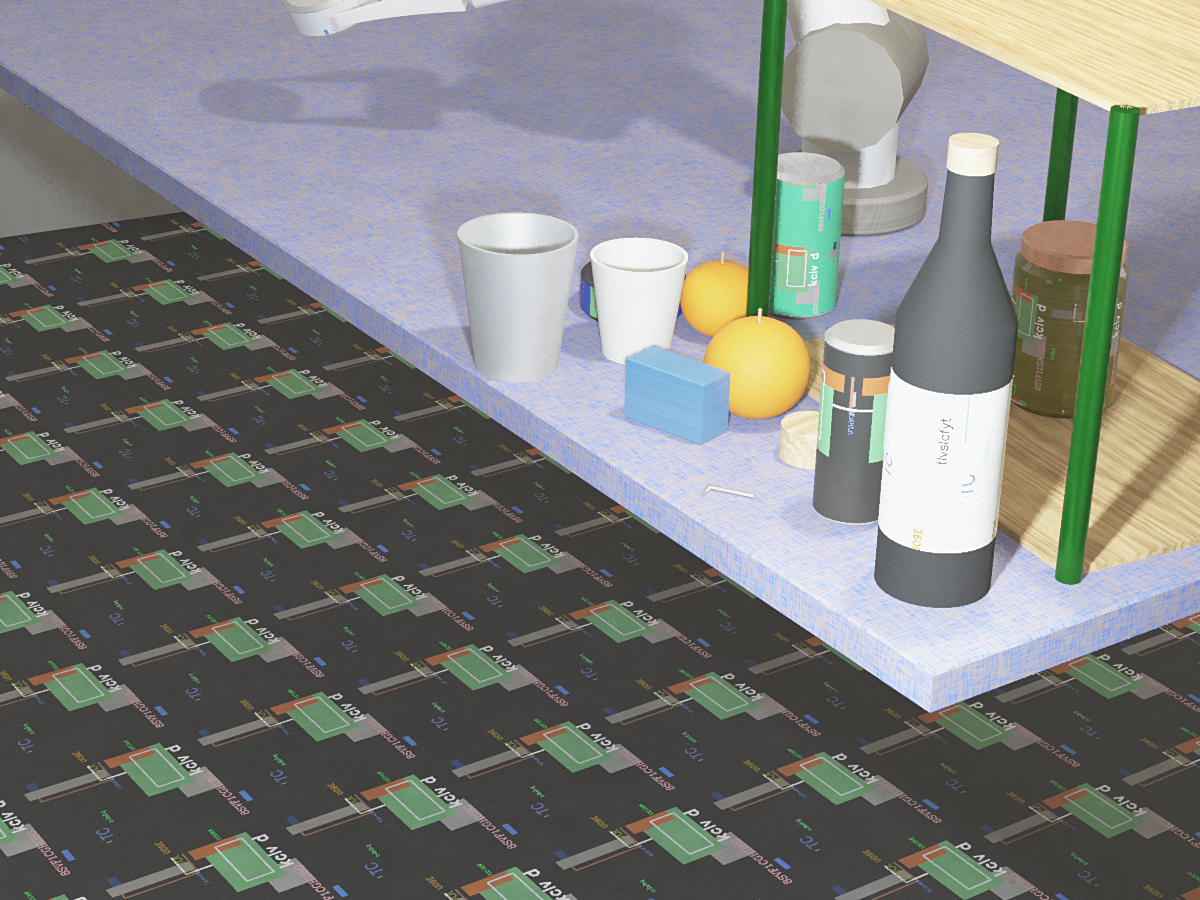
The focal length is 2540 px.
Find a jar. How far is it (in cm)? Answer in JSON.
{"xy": [1056, 316], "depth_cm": 184.1}
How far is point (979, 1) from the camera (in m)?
1.734
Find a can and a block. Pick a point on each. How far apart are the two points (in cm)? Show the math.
Can: pixel (852, 422), depth ≈ 168.8 cm
Block: pixel (677, 395), depth ≈ 183.3 cm
Gap across the image ≈ 11.4 cm
Depth gap = 183.3 - 168.8 = 14.5 cm
Straight-line distance = √(gap across the image² + depth gap²) = √(11.4² + 14.5²) = 18.4 cm
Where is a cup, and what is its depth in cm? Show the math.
Location: (637, 294)
Edges: (596, 304), (680, 294)
Apparent span = √((680 - 596)² + (304 - 294)²) = 85 px
True span ≈ 6.5 cm
Distance from the camera = focal length × true span / apparent span = 2540 × 6.5 / 85 = 194.2 cm
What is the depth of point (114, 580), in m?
3.318
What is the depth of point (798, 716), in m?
3.061
